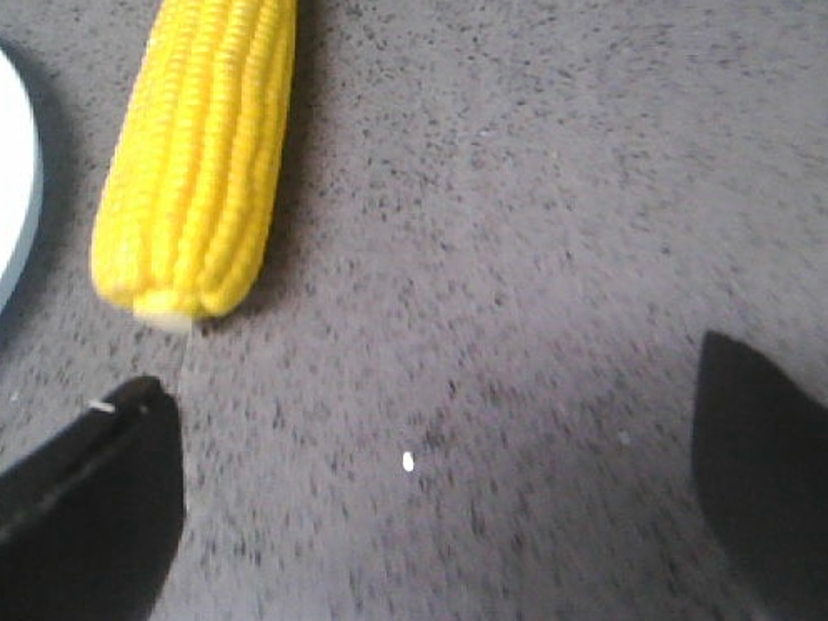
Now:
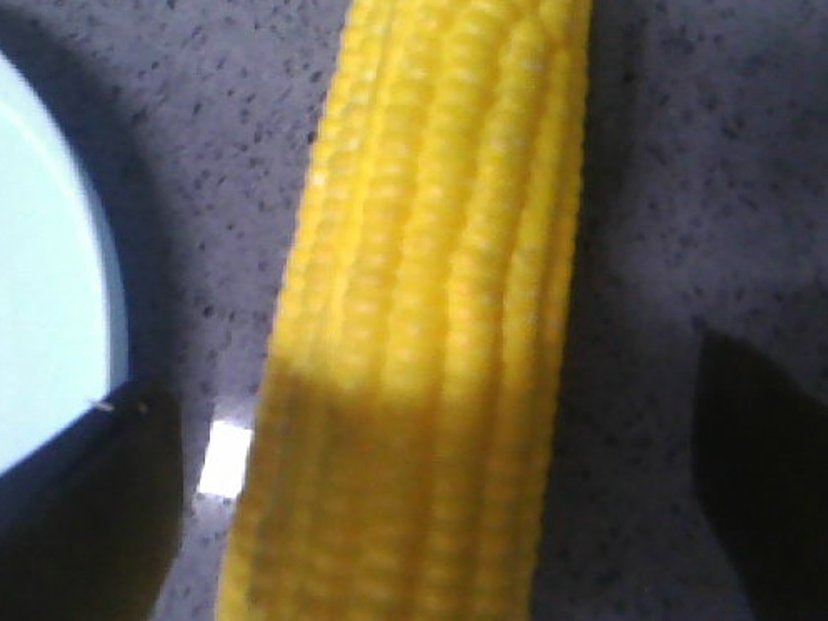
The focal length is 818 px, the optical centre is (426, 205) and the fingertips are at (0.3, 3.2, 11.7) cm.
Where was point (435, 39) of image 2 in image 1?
out of view
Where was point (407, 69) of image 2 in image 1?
out of view
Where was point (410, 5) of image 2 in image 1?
out of view
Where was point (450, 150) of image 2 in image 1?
[215, 11]
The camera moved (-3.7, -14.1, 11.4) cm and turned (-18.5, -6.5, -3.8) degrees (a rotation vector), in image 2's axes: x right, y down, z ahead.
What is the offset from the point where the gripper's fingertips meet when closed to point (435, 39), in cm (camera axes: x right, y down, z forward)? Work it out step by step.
Same point in image 1: out of view, so can't triangulate
Depth ~ 13.3 cm
Right of the camera = (x - centre x) * depth / focal length = (435 - 426) * 13.3 / 818 = 0.1 cm
Down from the camera = (y - centre y) * depth / focal length = (39 - 205) * 13.3 / 818 = -2.7 cm
Offset = (right, down, depth) - fingertips = (0.1, -2.7, 13.3) - (0.3, 3.2, 11.7) = (-0.2, -5.9, 1.6) cm
Is that point where the fingertips would close? no
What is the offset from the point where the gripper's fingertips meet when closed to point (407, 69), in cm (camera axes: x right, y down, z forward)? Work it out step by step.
Same point in image 1: out of view, so can't triangulate
Depth ~ 13.2 cm
Right of the camera = (x - centre x) * depth / focal length = (407 - 426) * 13.2 / 818 = -0.3 cm
Down from the camera = (y - centre y) * depth / focal length = (69 - 205) * 13.2 / 818 = -2.2 cm
Offset = (right, down, depth) - fingertips = (-0.3, -2.2, 13.2) - (0.3, 3.2, 11.7) = (-0.6, -5.4, 1.5) cm
Is that point where the fingertips would close? no
